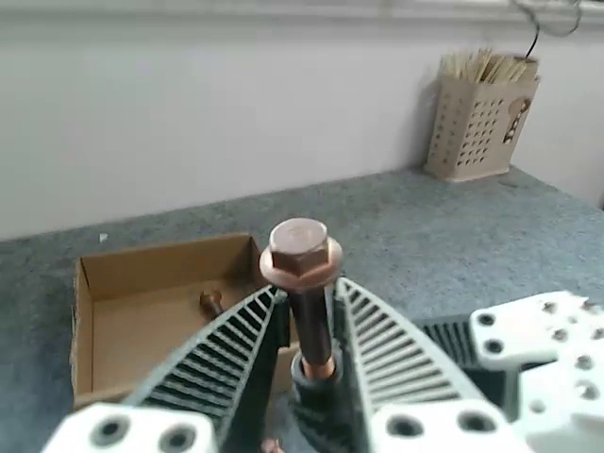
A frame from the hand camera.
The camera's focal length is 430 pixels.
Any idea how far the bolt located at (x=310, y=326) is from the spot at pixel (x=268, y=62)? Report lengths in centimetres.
about 44.7 centimetres

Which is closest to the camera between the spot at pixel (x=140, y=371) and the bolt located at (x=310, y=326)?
the bolt located at (x=310, y=326)

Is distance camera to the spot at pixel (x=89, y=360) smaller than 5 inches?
no

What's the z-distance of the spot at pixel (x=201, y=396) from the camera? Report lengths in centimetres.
about 8.5 centimetres

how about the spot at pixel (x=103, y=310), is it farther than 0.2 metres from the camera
yes

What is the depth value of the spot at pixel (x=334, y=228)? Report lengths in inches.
about 21.3 inches

